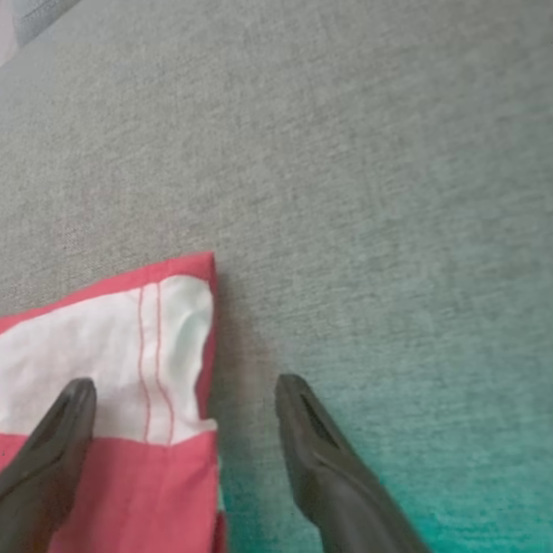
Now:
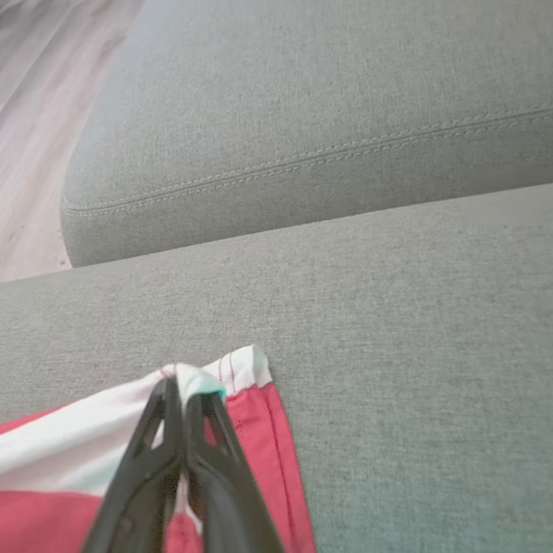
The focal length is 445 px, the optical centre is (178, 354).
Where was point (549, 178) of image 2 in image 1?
out of view
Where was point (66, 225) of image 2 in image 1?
[24, 40]
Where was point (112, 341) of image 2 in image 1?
[73, 26]
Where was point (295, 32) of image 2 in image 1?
out of view
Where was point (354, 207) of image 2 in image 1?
out of view
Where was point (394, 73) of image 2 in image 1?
out of view
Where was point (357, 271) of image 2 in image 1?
out of view
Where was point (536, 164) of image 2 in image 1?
out of view
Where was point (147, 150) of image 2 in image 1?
out of view
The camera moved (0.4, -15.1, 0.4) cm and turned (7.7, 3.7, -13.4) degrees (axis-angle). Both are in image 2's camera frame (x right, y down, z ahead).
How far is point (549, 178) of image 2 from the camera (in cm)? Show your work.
Same point in image 1: out of view, so can't triangulate
Depth ≈ 30.2 cm
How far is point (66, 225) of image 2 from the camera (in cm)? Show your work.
Same point in image 1: (24, 40)
Lens distortion: too large to triangulate
Depth ≈ 47.3 cm
